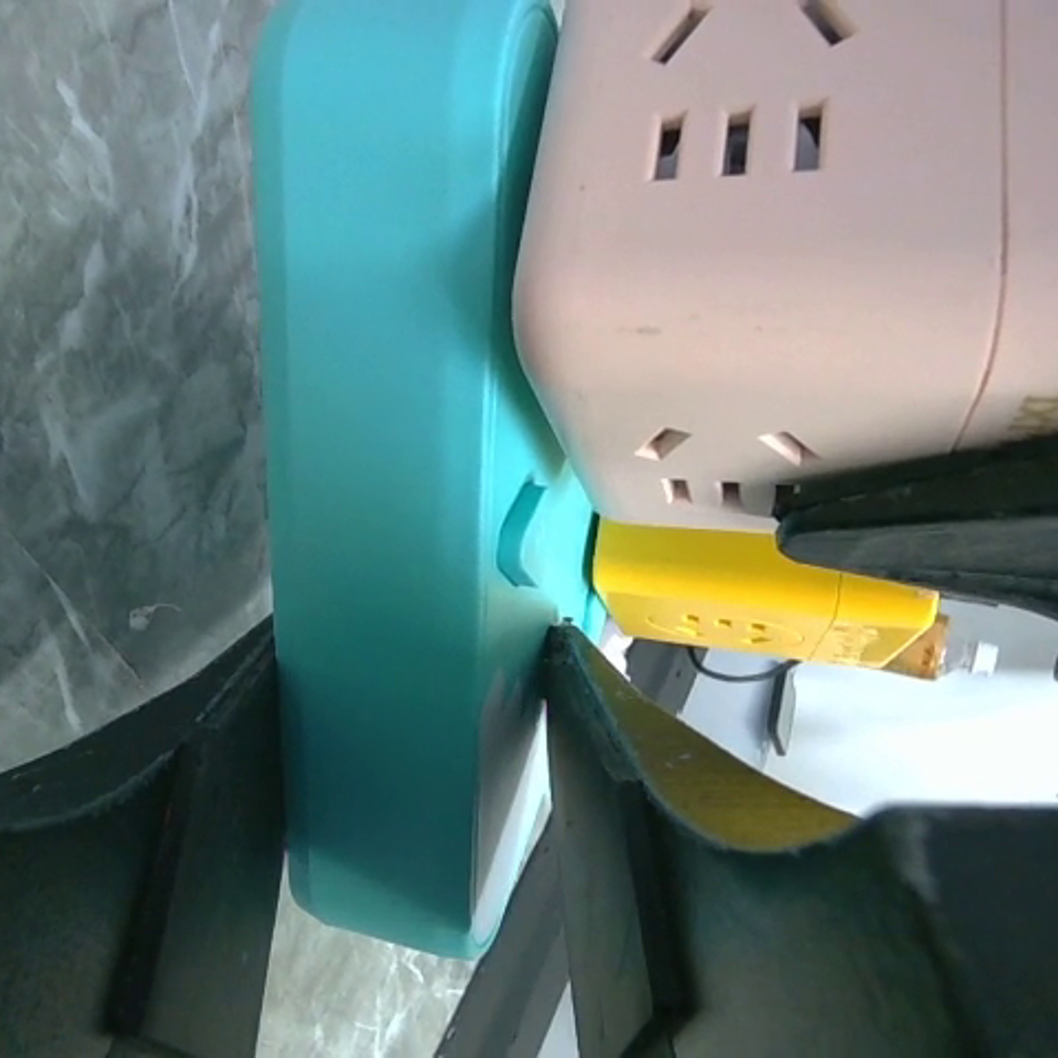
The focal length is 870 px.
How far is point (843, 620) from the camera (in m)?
0.158
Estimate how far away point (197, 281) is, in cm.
16.3
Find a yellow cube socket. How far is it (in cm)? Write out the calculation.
Location: (673, 585)
Edges: (594, 571), (934, 617)
Span in the image = sqrt((934 - 594)^2 + (617 - 571)^2) = 343 px
Actual span: about 6.1 cm
Distance = focal length * actual span / span in the image = 870 * 6.1 / 343 = 15.5 cm
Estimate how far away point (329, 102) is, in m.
0.092
